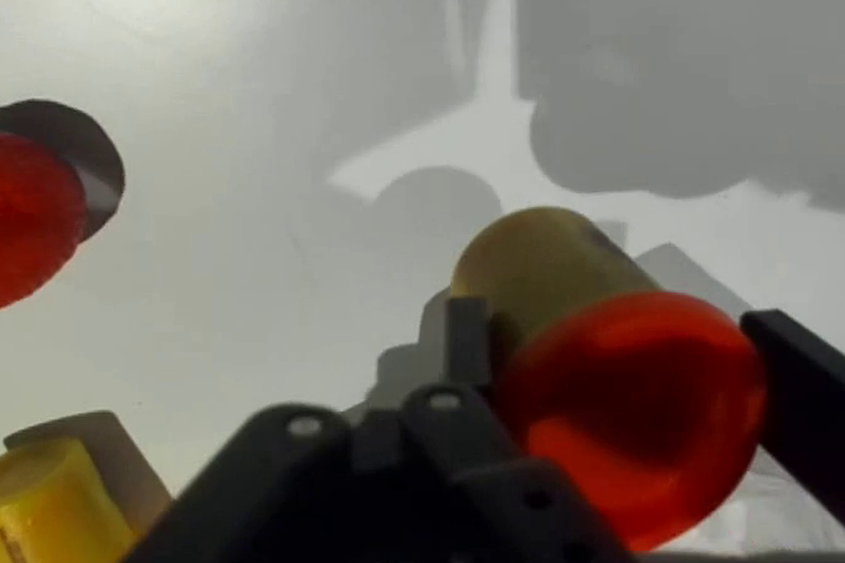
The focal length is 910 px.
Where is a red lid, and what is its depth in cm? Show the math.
Location: (629, 394)
Opposite edges: (560, 322), (735, 484)
Span in pixels = sqrt((735 - 560)^2 + (484 - 322)^2) = 238 px
Physical span ≈ 4.2 cm
Depth = focal length * physical span / span in pixels = 910 * 4.2 / 238 = 16.1 cm
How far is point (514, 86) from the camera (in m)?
0.249
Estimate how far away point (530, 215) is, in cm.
19.6
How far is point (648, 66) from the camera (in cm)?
24.8
